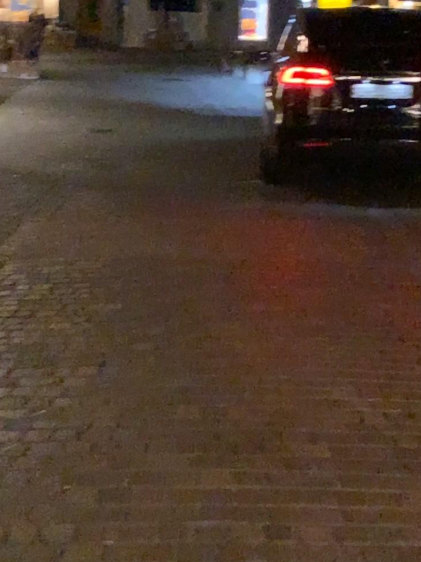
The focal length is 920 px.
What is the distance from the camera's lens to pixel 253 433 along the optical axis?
3.28 meters

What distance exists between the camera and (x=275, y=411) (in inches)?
137

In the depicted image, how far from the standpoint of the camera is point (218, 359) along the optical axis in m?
4.02

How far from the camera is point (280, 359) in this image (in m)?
4.03

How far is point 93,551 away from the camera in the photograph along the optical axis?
99.9 inches

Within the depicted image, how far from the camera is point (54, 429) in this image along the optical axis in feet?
10.9

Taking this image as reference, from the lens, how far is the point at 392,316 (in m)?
4.67

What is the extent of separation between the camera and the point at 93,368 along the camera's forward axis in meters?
3.93
